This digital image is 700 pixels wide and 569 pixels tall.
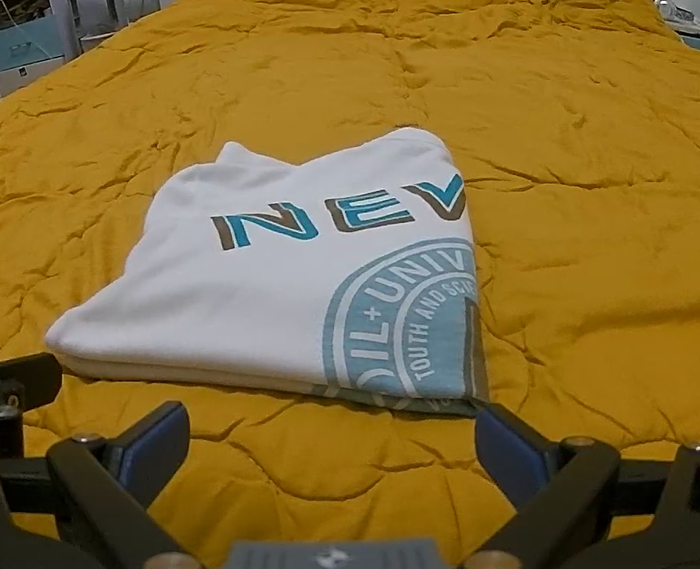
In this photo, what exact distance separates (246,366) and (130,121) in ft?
1.87

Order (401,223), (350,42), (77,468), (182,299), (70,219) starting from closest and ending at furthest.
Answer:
(77,468) < (182,299) < (401,223) < (70,219) < (350,42)

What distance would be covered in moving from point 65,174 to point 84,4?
1.83 meters

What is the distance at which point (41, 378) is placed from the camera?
0.17m

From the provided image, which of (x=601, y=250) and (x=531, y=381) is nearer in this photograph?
(x=531, y=381)

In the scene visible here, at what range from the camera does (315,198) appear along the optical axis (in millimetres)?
453

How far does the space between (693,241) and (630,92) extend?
43.7 cm

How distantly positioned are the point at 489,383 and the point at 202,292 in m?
0.17

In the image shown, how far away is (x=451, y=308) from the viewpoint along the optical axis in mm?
303

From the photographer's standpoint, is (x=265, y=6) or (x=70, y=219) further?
(x=265, y=6)

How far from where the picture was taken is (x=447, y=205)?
15.65 inches

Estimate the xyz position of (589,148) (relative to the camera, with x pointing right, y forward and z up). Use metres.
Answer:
(0.265, 0.549, 0.149)

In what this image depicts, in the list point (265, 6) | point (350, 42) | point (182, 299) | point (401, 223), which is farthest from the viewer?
point (265, 6)

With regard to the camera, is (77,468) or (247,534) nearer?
(77,468)

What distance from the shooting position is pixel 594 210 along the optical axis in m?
0.44

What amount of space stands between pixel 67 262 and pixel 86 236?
0.149ft

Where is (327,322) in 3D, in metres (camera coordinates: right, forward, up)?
(-0.012, 0.296, -0.021)

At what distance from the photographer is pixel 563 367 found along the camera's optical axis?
0.29 meters

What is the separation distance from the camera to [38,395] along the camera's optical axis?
171 millimetres

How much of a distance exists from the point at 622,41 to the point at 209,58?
87.8 cm

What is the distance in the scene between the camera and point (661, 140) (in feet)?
1.85

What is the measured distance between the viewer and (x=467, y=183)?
50.2 cm

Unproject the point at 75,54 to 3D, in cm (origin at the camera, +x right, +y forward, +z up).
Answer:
(-111.0, 186.9, 93.5)
